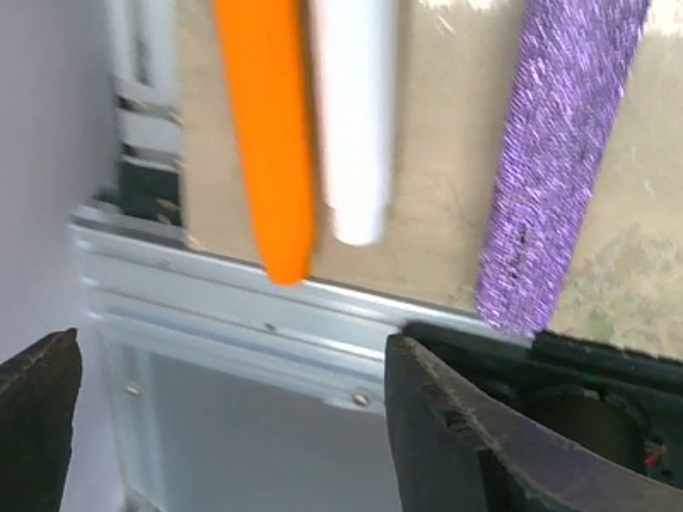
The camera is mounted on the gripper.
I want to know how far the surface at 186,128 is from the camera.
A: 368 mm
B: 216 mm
A
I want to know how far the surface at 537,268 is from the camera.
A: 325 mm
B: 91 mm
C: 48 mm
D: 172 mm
A
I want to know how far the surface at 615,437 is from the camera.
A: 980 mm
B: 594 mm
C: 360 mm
C
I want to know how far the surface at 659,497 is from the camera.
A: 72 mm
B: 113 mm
A
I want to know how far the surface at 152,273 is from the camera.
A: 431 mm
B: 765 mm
A
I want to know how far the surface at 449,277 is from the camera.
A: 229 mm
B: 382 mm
B
